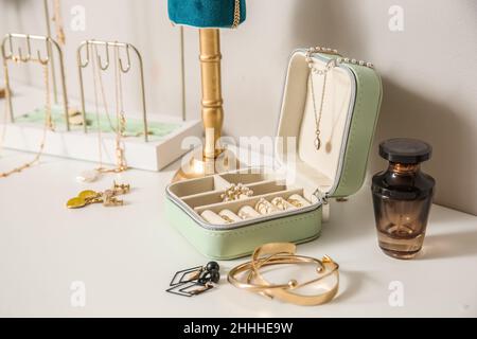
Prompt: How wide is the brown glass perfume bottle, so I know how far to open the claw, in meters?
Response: I'd say 0.034 meters.

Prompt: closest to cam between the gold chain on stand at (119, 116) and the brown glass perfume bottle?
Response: Pretty sure it's the brown glass perfume bottle.

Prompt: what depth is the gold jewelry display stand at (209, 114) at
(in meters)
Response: Roughly 0.666 meters from the viewpoint.

